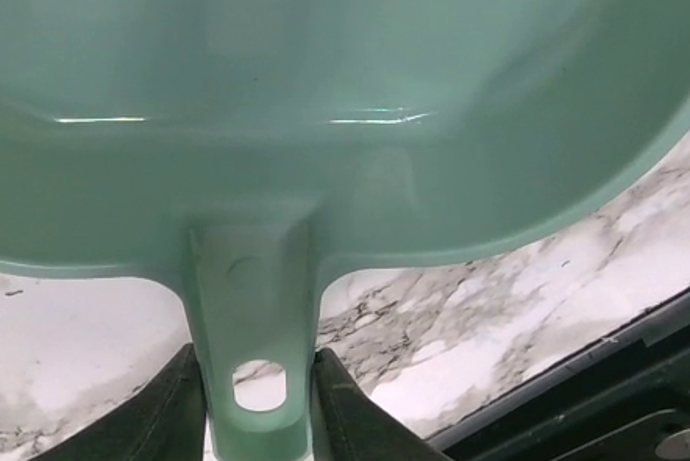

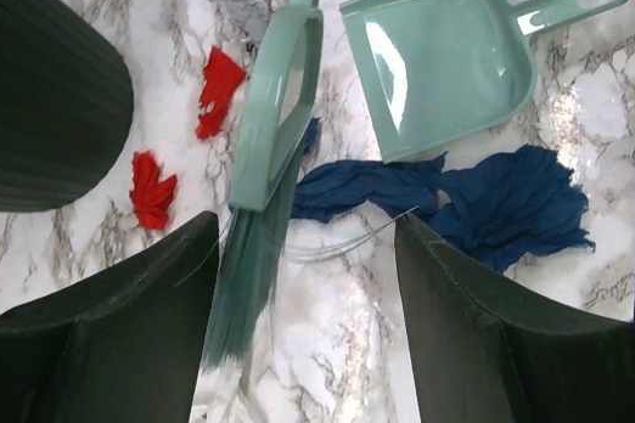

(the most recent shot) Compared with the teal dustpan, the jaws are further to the left in the image.
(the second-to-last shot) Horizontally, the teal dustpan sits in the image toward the left.
